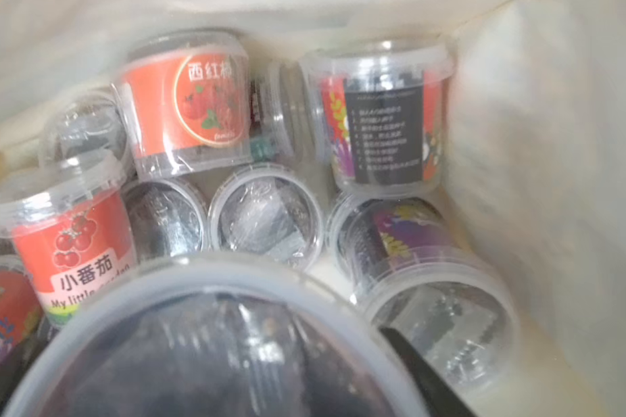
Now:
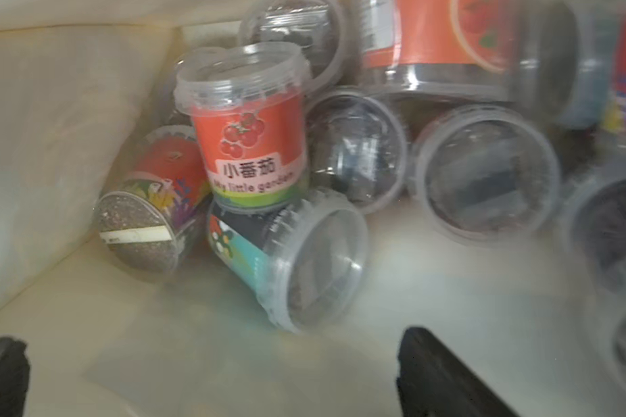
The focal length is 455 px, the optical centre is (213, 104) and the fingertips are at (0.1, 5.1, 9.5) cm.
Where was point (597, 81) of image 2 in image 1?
[325, 126]
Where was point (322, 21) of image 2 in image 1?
[113, 120]
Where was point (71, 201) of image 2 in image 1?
out of view
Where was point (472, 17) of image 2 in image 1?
[191, 106]
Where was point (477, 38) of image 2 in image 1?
[199, 123]
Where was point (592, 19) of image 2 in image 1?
[309, 78]
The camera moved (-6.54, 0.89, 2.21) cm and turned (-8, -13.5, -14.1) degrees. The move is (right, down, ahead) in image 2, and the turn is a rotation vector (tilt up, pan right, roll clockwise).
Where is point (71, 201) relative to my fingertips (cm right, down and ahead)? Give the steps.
Same point in image 1: out of view, so can't triangulate
Depth ≈ 24.8 cm
Right of the camera ≈ -7.8 cm
Down from the camera ≈ 4.9 cm
Offset = (right, down, depth) - fingertips = (-7.8, 4.9, 24.8) - (0.1, 5.1, 9.5) = (-7.9, -0.2, 15.3) cm
Is that point where the fingertips would close? no
